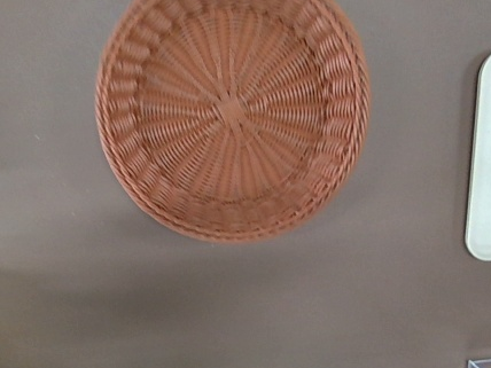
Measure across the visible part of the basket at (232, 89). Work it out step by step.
Physical size ≈ 29.0 cm
Edges: (95, 102), (368, 102)
Size in the image = 368 - 95 = 273 px
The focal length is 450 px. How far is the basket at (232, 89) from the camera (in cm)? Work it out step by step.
Depth = focal length × physical size / size in the image = 450 × 29.0 / 273 = 47.8 cm
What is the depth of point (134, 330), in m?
0.61
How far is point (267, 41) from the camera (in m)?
0.49
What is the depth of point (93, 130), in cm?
52.7
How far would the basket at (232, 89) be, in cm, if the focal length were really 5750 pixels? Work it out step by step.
Depth = focal length × physical size / size in the image = 5750 × 29.0 / 273 = 610.8 cm
